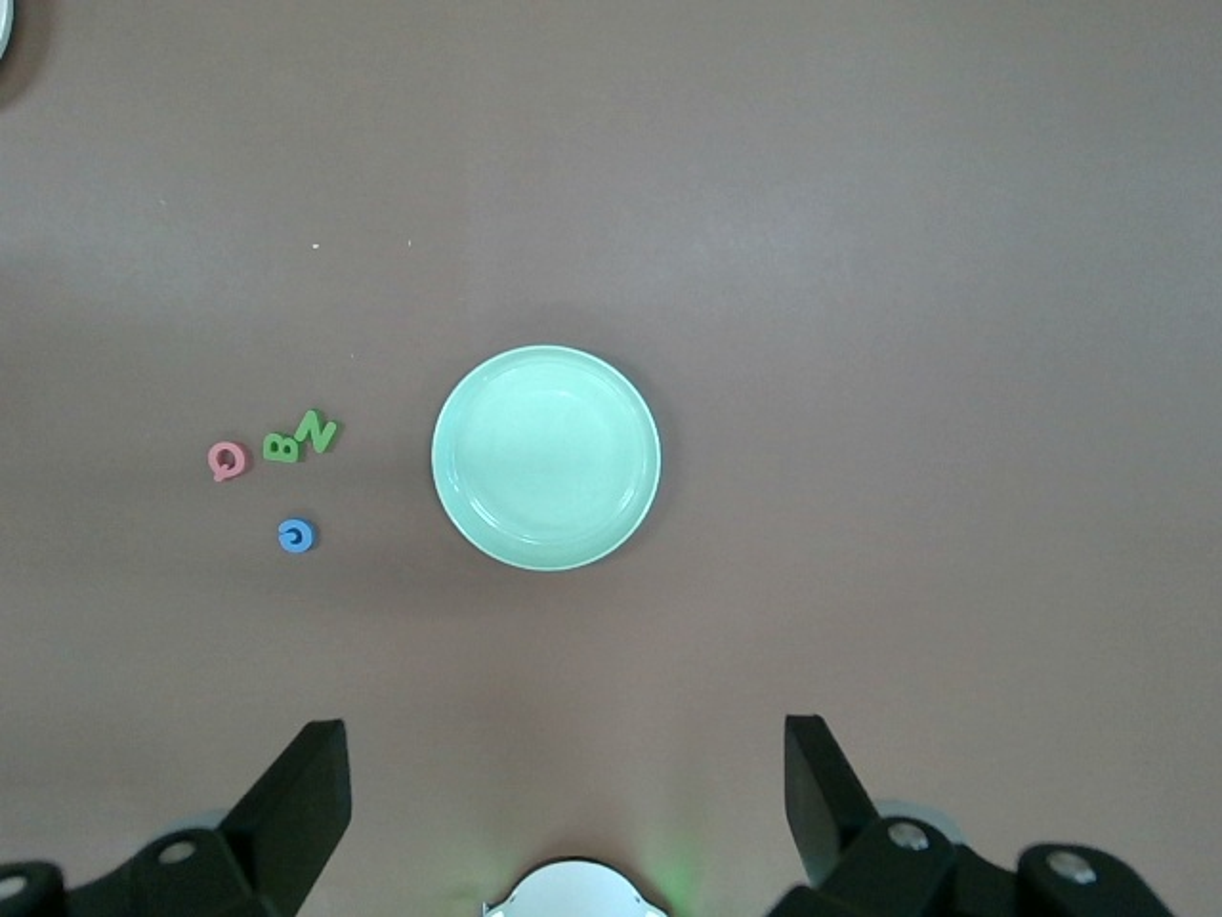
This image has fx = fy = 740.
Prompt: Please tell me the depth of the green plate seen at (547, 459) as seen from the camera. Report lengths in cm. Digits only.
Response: 66.3

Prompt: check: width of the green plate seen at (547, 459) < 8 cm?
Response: no

